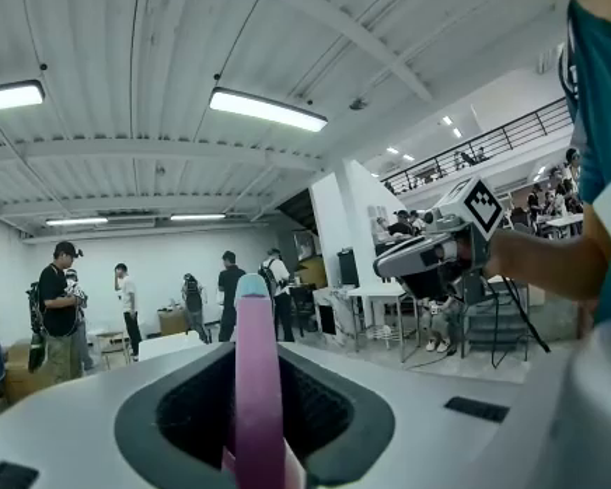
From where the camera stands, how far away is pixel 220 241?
5439 mm

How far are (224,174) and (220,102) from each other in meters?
2.23

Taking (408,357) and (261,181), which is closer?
(408,357)

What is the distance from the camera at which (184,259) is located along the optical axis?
15.761 feet

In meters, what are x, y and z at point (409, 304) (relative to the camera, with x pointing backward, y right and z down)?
(-3.527, 1.802, 1.016)

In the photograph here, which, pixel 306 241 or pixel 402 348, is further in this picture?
pixel 306 241

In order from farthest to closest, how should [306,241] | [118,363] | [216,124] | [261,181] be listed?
[306,241], [261,181], [118,363], [216,124]

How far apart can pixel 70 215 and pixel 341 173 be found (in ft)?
17.76

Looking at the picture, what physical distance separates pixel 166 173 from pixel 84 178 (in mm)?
1377

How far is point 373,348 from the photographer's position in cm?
296.7

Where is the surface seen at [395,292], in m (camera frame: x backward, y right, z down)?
(-2.565, 1.113, 0.576)

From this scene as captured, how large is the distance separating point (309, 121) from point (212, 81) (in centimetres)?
107.7

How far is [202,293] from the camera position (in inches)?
183.90

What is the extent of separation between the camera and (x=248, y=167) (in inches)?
140.66

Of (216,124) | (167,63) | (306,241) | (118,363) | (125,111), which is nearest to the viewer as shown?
(167,63)

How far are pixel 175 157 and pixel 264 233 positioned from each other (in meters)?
4.11

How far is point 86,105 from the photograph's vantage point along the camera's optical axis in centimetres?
110.1

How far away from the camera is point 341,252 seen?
13.622 feet

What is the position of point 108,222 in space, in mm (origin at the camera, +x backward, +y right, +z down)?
(-3628, -4587, -521)

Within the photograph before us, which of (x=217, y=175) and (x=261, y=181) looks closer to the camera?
(x=217, y=175)

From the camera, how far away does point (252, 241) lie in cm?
599.3

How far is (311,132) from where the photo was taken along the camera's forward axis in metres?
2.97

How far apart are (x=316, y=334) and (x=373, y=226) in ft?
7.28
